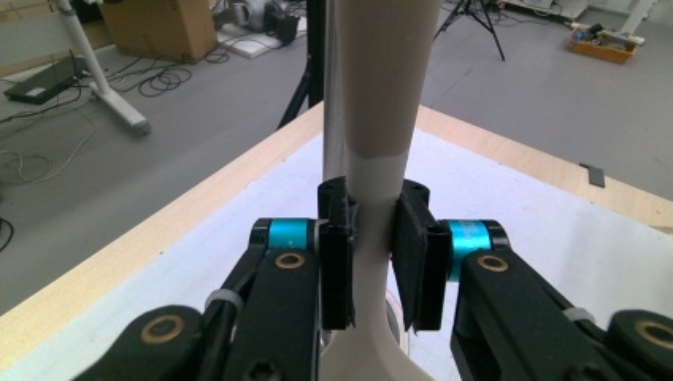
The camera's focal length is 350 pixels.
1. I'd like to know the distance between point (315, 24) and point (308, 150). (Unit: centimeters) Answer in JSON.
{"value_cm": 82.1}
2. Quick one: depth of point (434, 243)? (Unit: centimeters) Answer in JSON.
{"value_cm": 7.6}
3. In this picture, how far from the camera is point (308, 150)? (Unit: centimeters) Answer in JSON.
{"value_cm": 52.1}
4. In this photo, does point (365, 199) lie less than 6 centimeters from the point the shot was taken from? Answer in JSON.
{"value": false}
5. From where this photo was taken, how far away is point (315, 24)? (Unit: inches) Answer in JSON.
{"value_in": 46.0}
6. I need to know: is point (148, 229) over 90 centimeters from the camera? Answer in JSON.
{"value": false}
